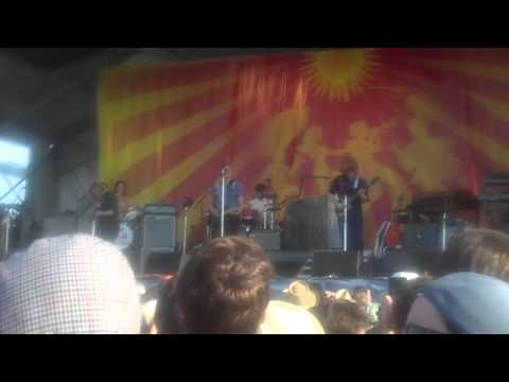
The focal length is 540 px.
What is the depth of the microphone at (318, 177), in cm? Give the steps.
Opposite edges: (307, 176), (331, 177)
True span across the line of sight ≈ 38.0 cm
Span in pixels = sqrt((331 - 307)^2 + (177 - 176)^2) = 24 px
Depth = focal length * true span / span in pixels = 540 * 38.0 / 24 = 855.0 cm
